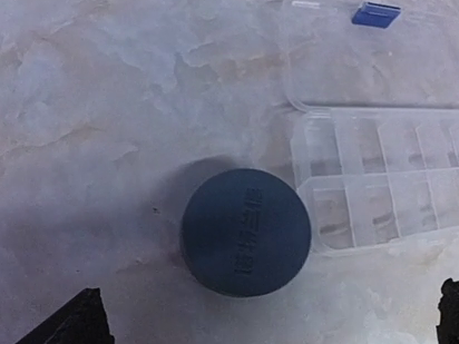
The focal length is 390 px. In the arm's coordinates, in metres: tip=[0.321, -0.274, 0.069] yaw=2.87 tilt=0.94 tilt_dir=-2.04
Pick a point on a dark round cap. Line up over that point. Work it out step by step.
Dark round cap: at (246, 233)
Spot straight below the gripper: (232, 307)
Offset right in the image ≈ 0.001 m
Offset up in the image ≈ 0.028 m
Image right, in the arm's axes = (cos(yaw), sin(yaw)) = (cos(2.87), sin(2.87)) = (-0.963, 0.268)
Image up, in the arm's axes = (-sin(yaw), cos(yaw)) = (-0.268, -0.963)
Move = offset right * image right + offset up * image up = 0.001 * (-0.963, 0.268) + 0.028 * (-0.268, -0.963) = (-0.008, -0.027) m
Target = tip + move = (0.321, -0.274) + (-0.008, -0.027) = (0.313, -0.301) m
Distance to move = sqrt((-0.008)^2 + (-0.027)^2) = 0.028 m
Lined up to begin with (within 0.02 m)? 0.028 >= 0.02, so no
